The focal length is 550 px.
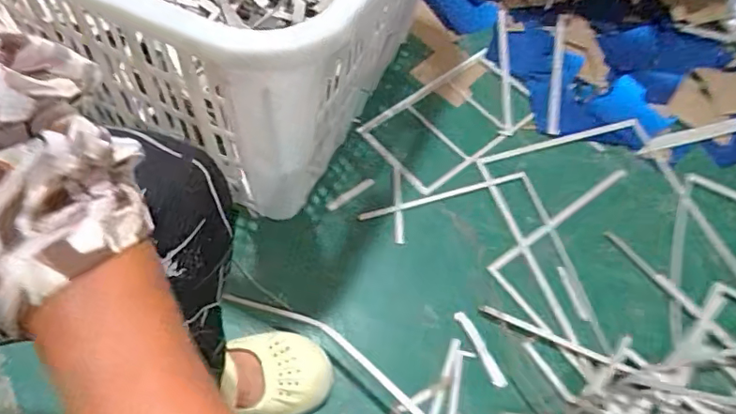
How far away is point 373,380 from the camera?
67.9cm

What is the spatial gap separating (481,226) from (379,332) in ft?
0.720

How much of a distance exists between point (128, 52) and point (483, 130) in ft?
1.870

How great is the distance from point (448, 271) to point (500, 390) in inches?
6.53

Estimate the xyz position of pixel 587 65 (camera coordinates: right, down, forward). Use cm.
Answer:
(40.3, -26.1, 101.0)

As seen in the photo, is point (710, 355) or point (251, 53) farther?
point (710, 355)

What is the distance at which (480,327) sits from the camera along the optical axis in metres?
0.740

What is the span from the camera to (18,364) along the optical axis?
25.46 inches

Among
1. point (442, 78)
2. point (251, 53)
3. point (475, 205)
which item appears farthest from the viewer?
point (442, 78)

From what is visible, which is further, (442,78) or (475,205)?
(442,78)

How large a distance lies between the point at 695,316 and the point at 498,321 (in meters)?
0.283

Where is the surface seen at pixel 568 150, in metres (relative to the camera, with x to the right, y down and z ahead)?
(0.330, -0.093, 0.906)

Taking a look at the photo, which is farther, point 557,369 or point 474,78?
point 474,78

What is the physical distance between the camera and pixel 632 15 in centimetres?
107.2

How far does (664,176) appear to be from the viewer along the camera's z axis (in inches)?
35.67

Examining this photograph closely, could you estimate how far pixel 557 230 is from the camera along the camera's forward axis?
82.9cm

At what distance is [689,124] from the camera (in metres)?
0.955

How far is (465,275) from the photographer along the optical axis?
30.30 inches

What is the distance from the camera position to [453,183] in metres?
0.850

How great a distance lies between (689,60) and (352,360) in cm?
85.6

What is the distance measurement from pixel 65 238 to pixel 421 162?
2.287 feet

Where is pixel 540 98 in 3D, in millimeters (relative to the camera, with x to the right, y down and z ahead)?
(304, -192, 966)

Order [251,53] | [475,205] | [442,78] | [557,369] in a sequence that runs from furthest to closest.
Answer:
[442,78] → [475,205] → [557,369] → [251,53]
